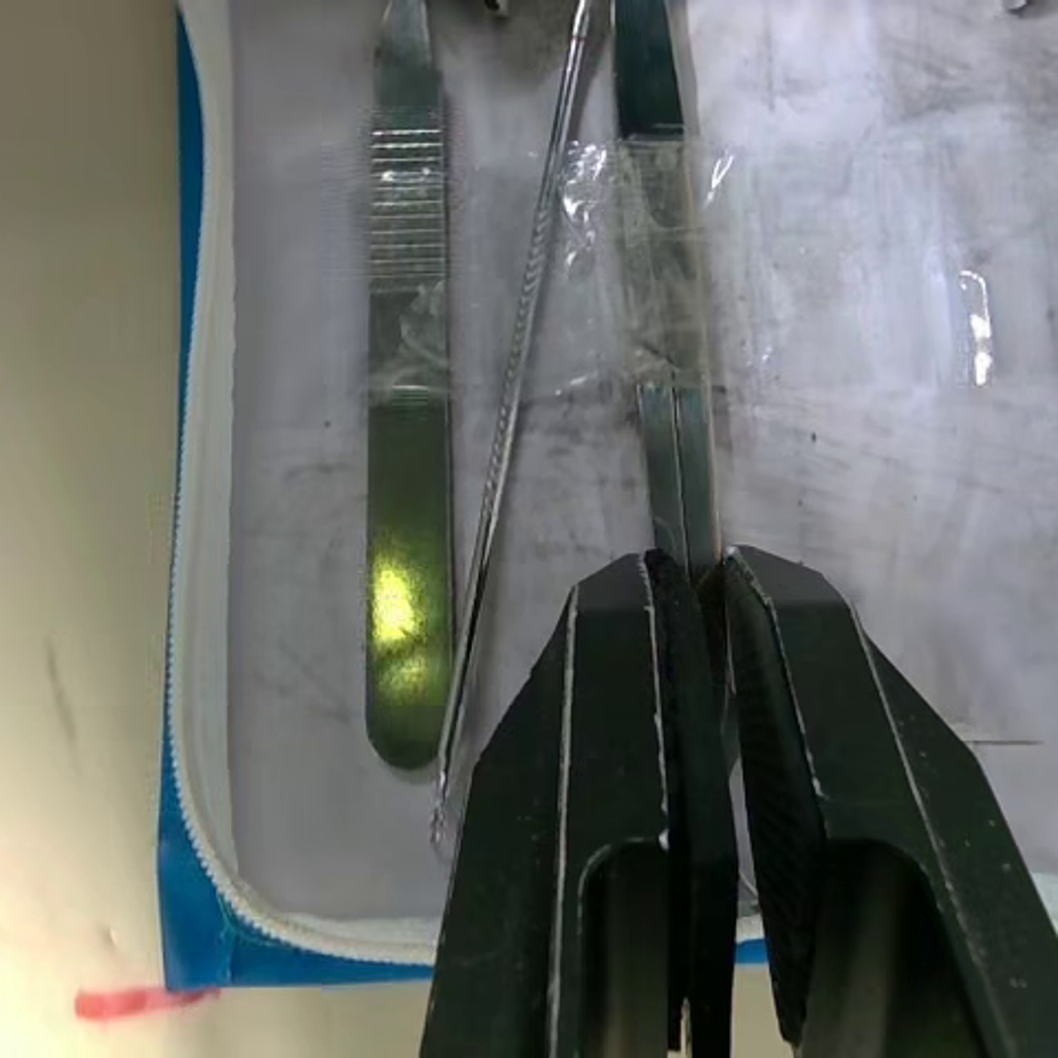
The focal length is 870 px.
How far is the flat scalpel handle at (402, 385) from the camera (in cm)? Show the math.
Real size ≈ 1.1 cm
Edge pixels: (369, 385), (450, 385)
Size in pixels = 450 - 369 = 81 px
Depth = focal length * real size / size in pixels = 870 * 1.1 / 81 = 11.8 cm
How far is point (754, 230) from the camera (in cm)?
11.9
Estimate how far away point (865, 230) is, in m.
0.121
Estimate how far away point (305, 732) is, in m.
0.112
